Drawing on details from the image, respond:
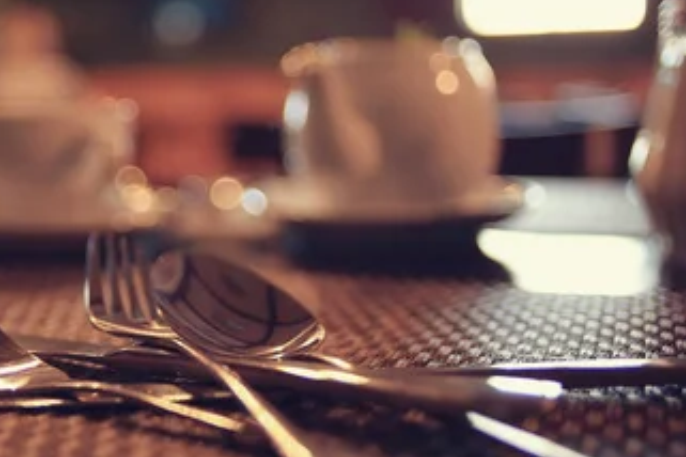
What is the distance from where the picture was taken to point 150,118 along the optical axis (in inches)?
240

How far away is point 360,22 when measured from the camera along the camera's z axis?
20.7ft

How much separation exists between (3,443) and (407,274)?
0.38m

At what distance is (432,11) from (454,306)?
577 centimetres

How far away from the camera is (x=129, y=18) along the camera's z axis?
22.2ft

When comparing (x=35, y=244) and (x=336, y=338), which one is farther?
(x=35, y=244)

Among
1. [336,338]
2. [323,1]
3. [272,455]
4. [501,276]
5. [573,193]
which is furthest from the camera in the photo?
[323,1]

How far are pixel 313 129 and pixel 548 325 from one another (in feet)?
1.04

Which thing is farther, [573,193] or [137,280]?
[573,193]

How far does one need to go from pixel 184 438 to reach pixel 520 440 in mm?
98

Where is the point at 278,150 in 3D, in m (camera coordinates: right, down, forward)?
(-0.10, -0.13, 1.75)

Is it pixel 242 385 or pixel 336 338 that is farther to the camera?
pixel 336 338

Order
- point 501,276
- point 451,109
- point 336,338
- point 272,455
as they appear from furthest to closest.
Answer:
1. point 451,109
2. point 501,276
3. point 336,338
4. point 272,455

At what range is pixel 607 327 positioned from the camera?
0.50 metres

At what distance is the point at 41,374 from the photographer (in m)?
0.38

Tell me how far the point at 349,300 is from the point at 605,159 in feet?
3.46

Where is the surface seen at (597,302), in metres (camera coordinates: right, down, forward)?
(0.13, 0.04, 0.56)

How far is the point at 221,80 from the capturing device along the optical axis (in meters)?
6.35

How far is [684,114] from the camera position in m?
0.68

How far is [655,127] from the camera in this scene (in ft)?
2.32

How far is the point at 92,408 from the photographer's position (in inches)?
13.9

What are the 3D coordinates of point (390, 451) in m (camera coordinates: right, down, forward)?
(0.01, 0.06, 0.31)

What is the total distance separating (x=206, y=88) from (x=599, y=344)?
604cm
